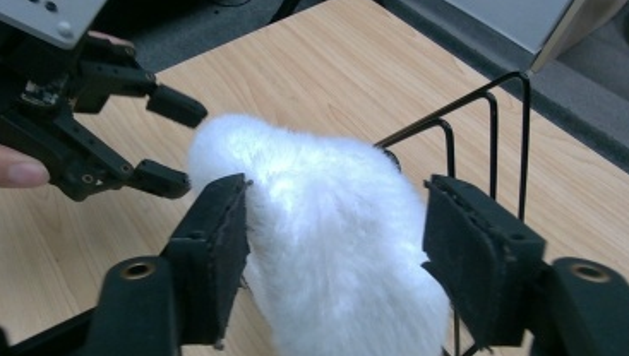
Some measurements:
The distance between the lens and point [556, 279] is 0.066 meters.
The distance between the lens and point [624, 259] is 0.325 meters.
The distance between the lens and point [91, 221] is 0.324 meters.
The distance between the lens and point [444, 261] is 0.094 meters.
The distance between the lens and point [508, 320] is 0.074 meters.
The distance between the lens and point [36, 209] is 0.328 meters.
